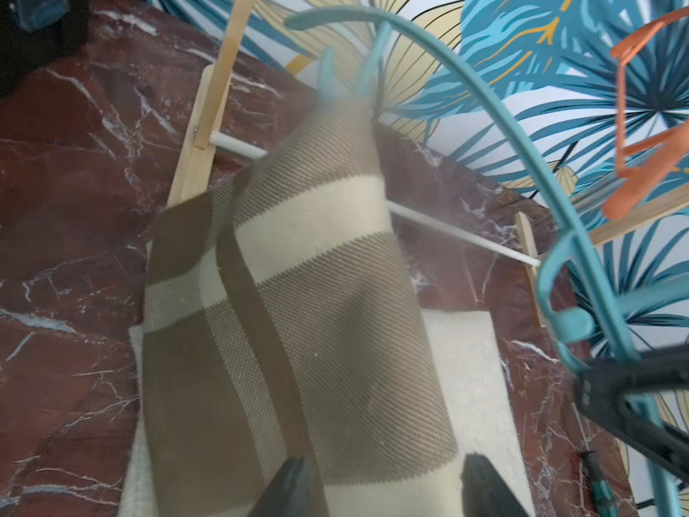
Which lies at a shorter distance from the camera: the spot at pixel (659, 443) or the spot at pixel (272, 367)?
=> spot at pixel (659, 443)
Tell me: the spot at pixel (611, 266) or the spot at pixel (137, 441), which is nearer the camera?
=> spot at pixel (137, 441)
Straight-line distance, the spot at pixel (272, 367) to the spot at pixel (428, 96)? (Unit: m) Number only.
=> 0.509
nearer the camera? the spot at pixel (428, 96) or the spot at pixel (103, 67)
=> spot at pixel (103, 67)
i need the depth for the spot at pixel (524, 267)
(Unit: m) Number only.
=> 0.660
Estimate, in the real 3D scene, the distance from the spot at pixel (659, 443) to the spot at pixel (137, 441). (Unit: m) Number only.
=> 0.319
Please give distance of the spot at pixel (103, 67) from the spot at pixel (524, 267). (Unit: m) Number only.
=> 0.671
